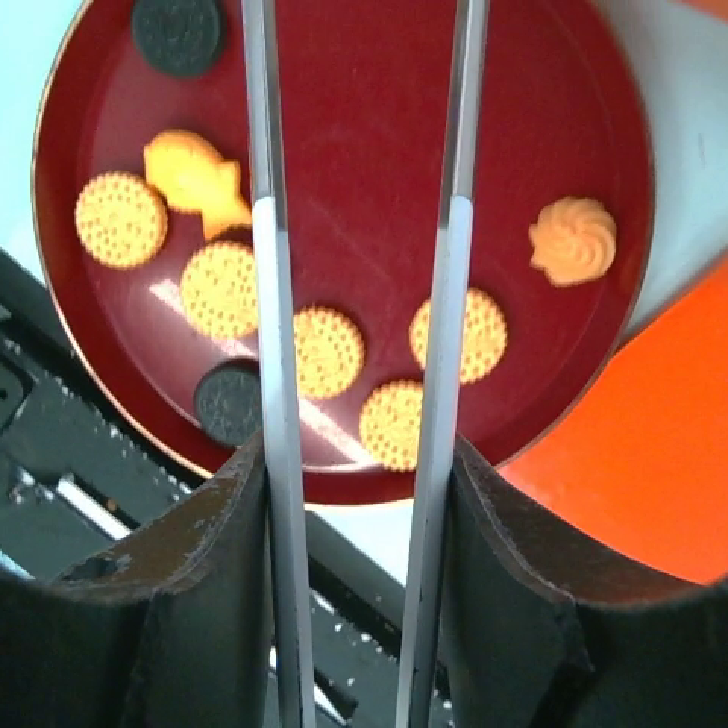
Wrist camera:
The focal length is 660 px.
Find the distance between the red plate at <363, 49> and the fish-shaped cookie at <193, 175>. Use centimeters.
approx. 10.3 centimeters
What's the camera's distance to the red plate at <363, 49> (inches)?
approx. 12.4 inches
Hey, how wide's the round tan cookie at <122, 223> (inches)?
approx. 1.9 inches
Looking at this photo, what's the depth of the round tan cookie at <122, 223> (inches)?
approx. 13.3 inches
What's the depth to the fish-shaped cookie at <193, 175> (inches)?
approx. 12.7 inches
